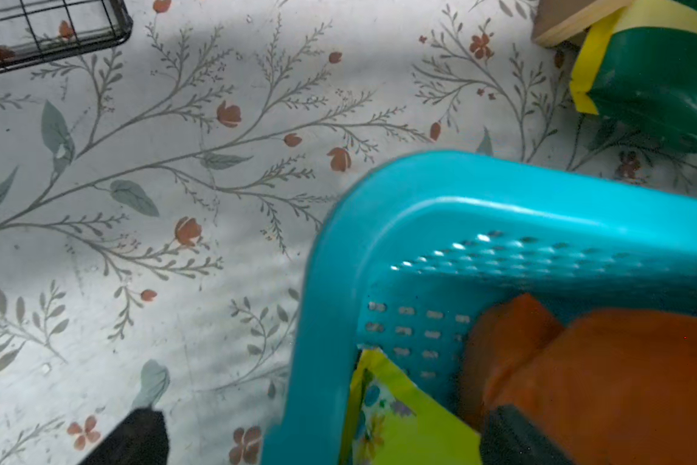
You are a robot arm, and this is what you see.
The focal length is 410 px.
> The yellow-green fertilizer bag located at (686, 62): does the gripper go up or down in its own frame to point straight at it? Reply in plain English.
Shift up.
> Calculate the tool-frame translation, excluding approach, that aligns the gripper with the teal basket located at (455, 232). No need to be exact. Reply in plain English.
Shift 4 centimeters right and 3 centimeters up.
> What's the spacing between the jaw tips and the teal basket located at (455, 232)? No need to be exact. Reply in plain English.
I'd put it at 6 centimeters.
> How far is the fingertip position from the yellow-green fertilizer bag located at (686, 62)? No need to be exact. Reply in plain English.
23 centimeters, roughly.
